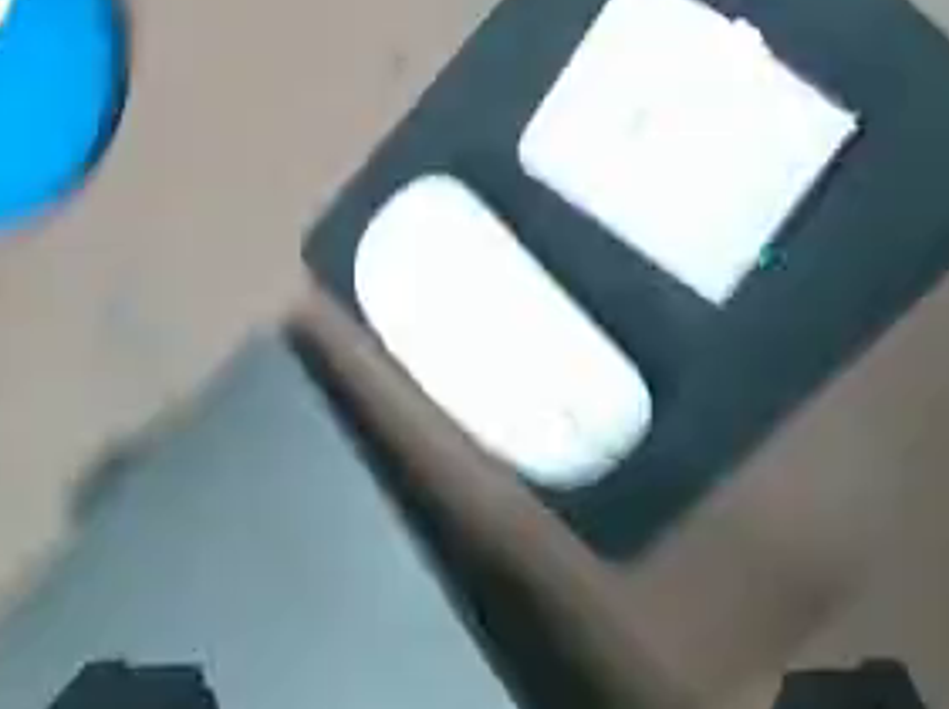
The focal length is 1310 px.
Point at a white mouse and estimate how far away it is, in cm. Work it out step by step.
Location: (460, 305)
Edge pixels: (376, 213), (613, 467)
Apparent size = √((613 - 376)² + (467 - 213)²) = 347 px
Actual size ≈ 11.8 cm
Distance from the camera = focal length · actual size / apparent size = 1310 · 11.8 / 347 = 44.5 cm
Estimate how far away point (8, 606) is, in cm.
49.7
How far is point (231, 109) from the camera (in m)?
0.467
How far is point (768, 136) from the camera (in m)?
0.413
